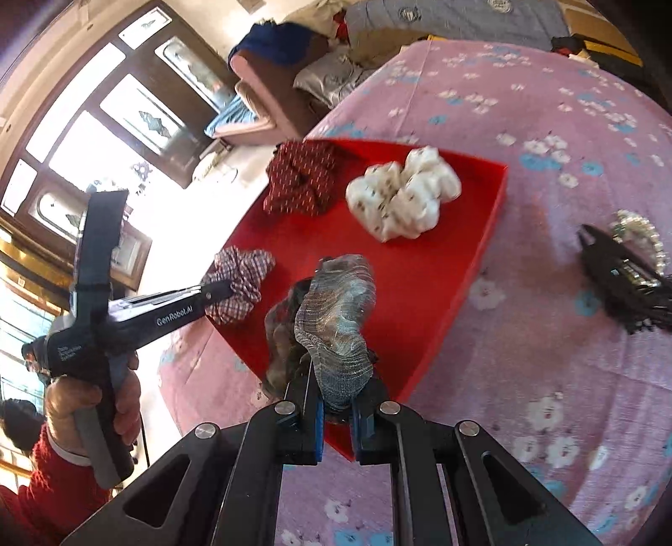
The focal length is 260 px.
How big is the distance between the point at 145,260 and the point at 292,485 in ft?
11.103

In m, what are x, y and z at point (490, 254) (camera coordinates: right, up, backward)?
(0.121, 0.027, -0.169)

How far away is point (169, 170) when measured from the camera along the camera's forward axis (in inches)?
103.04

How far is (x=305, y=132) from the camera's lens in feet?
5.349

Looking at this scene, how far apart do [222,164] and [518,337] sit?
266.3 centimetres

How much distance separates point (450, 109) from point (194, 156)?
3.572 m

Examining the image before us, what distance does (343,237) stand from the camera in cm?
23.5

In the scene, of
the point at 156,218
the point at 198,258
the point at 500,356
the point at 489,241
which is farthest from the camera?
the point at 156,218

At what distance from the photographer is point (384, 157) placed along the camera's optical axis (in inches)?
9.27

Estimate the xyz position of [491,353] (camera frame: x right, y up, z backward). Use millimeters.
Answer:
(106, -42, -145)

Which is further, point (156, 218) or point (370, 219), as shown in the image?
point (156, 218)

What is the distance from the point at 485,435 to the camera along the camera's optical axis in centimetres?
5.9

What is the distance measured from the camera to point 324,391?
90 mm

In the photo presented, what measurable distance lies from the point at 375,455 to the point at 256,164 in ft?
8.079

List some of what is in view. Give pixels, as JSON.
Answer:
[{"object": "bedspread", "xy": [546, 105]}, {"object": "black clip", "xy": [621, 276]}]

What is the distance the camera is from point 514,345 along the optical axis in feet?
0.456

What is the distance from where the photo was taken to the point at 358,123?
30.6 centimetres

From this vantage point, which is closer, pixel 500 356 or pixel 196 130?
pixel 500 356
